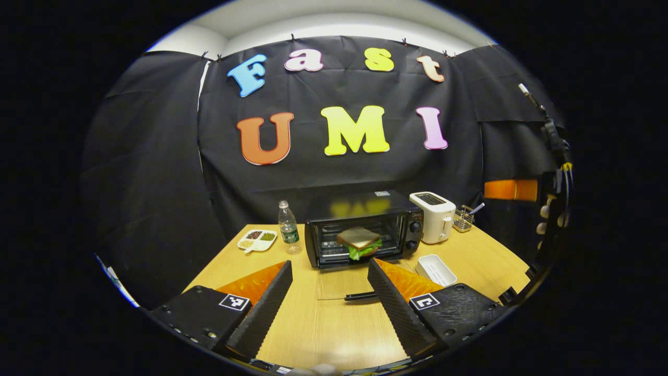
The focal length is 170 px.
How much extra depth does the point at (x=195, y=150) have over the point at (x=330, y=208) (mm)?
143 millimetres.
camera to the oven @ (x=360, y=229) distance pls
[mm]
524 millimetres.
Give the depth of the point at (x=318, y=294) relative to the camera. [mm]
361 millimetres.
Q: distance between the oven @ (x=360, y=229) and the point at (x=404, y=300) (mm)?
460 millimetres.
Checking: how far is the point at (x=350, y=85) from my camera right now (mm)?
725 millimetres.
Give me the range from the camera to the point at (x=404, y=300). [mm]
72 millimetres.
